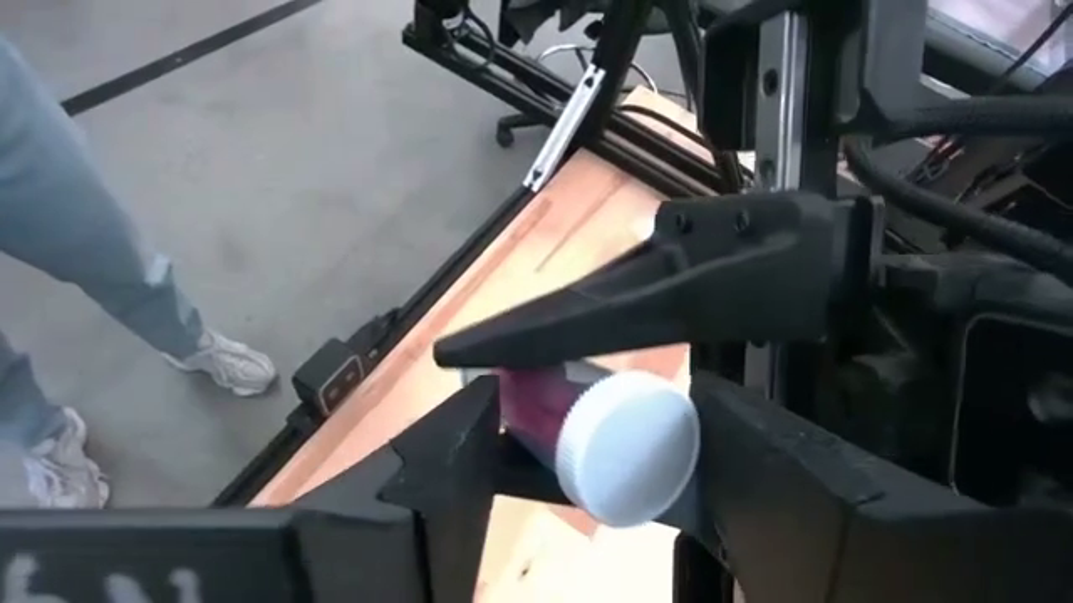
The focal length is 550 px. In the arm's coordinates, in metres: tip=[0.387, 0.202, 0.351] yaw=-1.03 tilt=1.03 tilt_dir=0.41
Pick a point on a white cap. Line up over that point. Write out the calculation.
White cap: at (629, 444)
Going straight down, the gripper lands at: (596, 396)
Error right in the image ≈ 0.002 m
Error up in the image ≈ -0.015 m
Image right, in the arm's axes = (cos(yaw), sin(yaw)) = (cos(-1.03), sin(-1.03)) = (0.515, -0.857)
Image up, in the arm's axes = (-sin(yaw), cos(yaw)) = (0.857, 0.515)
Move = error right × image right + error up × image up = 0.002 × (0.515, -0.857) + (-0.015) × (0.857, 0.515) = (-0.012, -0.009) m
Target = tip + move = (0.387, 0.202) + (-0.012, -0.009) = (0.375, 0.193) m
Length of the move = √((-0.012)² + (-0.009)²) = 0.015 m
Already lined up (within 0.02 m)? 0.015 < 0.02, so yes
